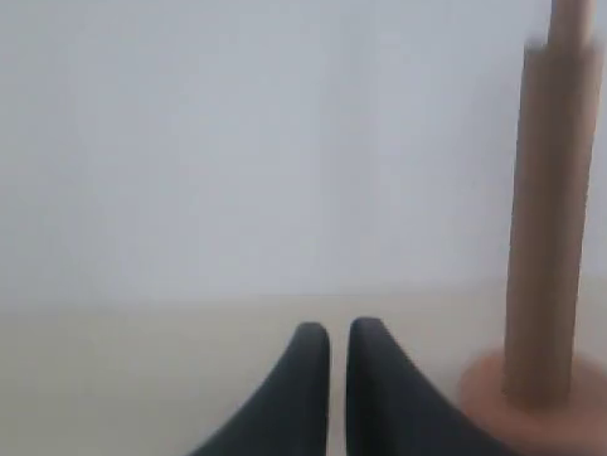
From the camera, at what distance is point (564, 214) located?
0.428 m

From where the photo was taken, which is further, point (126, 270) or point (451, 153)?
point (126, 270)

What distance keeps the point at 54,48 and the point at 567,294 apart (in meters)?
0.521

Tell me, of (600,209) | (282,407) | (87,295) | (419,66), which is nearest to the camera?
(282,407)

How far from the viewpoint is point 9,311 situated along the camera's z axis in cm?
72.8

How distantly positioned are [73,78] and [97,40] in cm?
4.6

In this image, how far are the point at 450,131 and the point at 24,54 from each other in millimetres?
432

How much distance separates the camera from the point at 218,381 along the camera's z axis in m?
0.575

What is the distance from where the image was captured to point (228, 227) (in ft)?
2.257

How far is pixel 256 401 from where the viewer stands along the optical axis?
0.274ft

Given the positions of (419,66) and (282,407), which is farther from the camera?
(419,66)

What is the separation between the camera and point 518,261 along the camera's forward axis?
0.449m

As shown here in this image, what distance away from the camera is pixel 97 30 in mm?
618

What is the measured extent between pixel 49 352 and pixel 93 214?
148 mm

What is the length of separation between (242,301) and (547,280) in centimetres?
37.2

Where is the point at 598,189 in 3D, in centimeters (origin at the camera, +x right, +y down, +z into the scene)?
(32.2, -4.2, 66.3)

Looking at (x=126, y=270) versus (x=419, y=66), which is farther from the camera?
(x=126, y=270)

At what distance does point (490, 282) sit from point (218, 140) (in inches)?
13.61

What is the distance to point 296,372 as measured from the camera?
0.305 feet

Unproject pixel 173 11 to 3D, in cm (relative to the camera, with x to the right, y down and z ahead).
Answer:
(-12.5, -20.8, 61.0)

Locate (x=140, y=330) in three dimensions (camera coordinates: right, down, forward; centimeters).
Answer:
(-17.5, 11.0, 68.1)

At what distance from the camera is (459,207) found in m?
0.676

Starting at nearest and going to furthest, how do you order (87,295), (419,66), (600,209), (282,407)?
(282,407)
(419,66)
(600,209)
(87,295)
